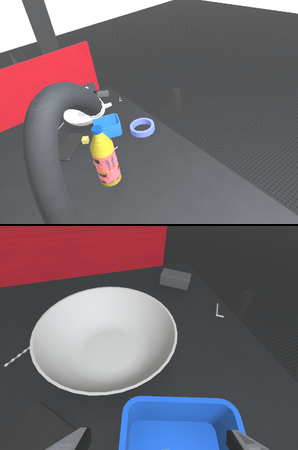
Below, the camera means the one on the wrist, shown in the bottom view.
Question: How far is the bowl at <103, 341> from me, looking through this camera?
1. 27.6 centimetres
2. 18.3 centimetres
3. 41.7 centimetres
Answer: 1

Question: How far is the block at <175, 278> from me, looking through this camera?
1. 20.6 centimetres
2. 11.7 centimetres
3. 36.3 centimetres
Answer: 3

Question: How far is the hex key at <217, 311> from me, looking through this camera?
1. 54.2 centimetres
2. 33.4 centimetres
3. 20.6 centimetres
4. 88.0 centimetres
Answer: 2

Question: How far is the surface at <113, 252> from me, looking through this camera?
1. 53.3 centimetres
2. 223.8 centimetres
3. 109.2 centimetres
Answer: 1

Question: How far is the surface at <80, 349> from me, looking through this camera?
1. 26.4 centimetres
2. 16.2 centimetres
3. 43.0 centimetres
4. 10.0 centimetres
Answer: 1

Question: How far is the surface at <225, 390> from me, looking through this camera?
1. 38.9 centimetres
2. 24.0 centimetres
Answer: 2

